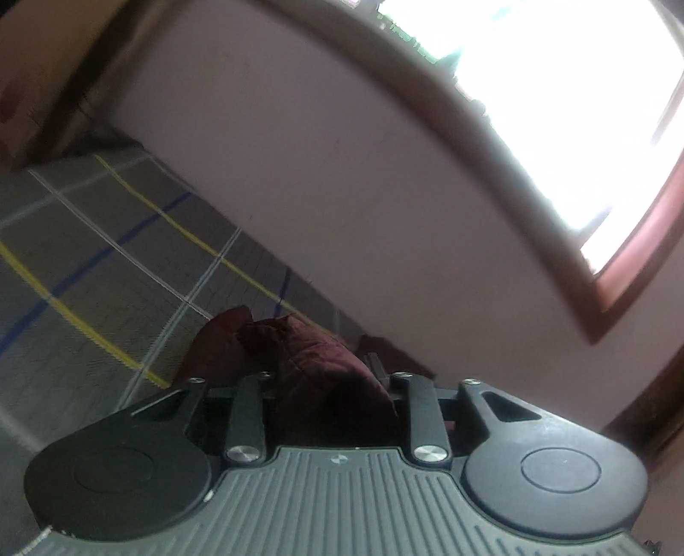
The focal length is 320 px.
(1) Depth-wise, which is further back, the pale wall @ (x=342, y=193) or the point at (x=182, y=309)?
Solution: the pale wall @ (x=342, y=193)
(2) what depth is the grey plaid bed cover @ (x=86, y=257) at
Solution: 23.5 cm
